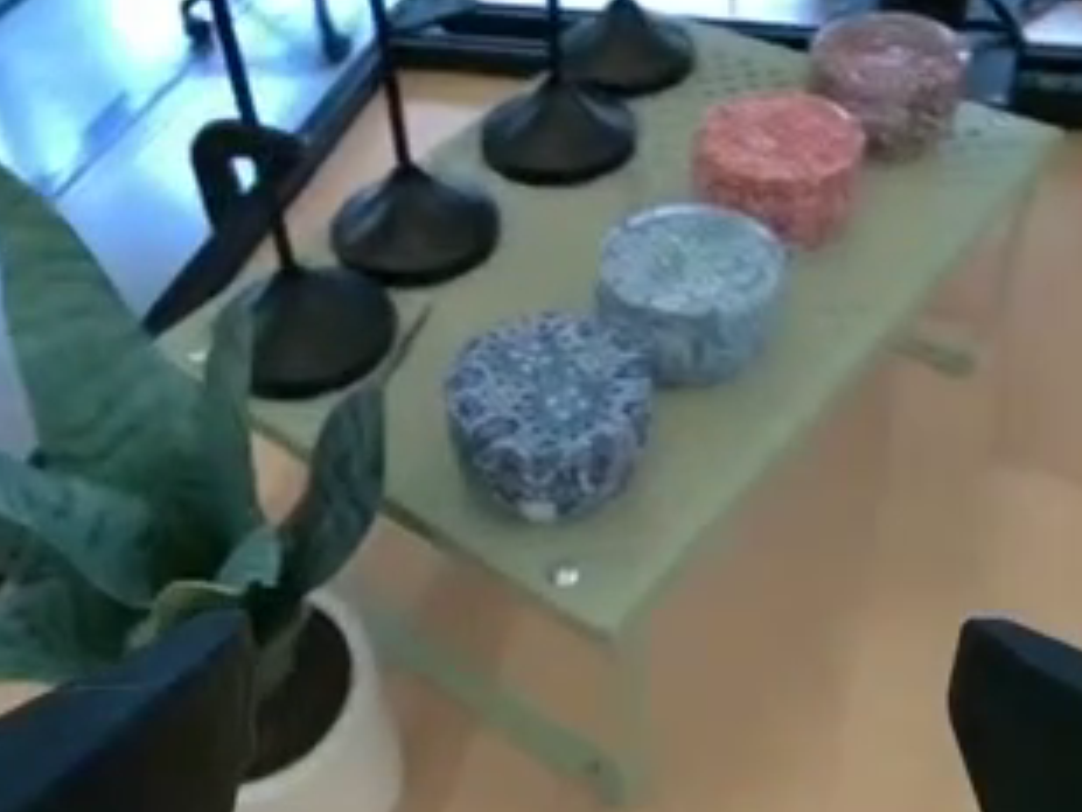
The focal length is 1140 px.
**Question:** To reach the bluish speckled candle at <688, 295>, which way would the black holder at <418, 225> need to slide across the image, right or left?
A) left
B) right
**Answer:** B

**Question:** Estimate the width of the bluish speckled candle at <688, 295>: is it above 4 in?
A) No
B) Yes
**Answer:** A

